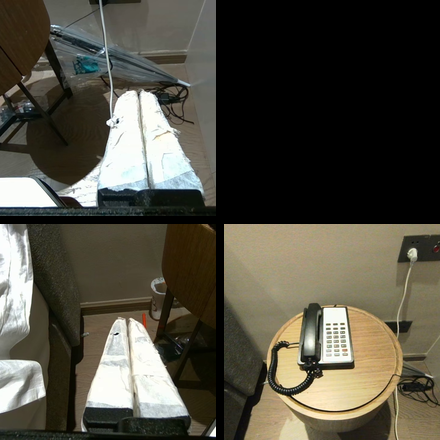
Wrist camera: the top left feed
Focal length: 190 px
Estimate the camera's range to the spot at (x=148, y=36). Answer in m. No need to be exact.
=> 0.73 m
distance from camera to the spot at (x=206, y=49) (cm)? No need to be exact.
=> 57 cm
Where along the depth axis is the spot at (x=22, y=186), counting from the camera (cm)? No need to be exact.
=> 46 cm
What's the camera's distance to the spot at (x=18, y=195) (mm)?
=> 454 mm
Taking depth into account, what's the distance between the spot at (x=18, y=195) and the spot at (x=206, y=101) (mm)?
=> 595 mm
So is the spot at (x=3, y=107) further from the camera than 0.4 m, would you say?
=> yes
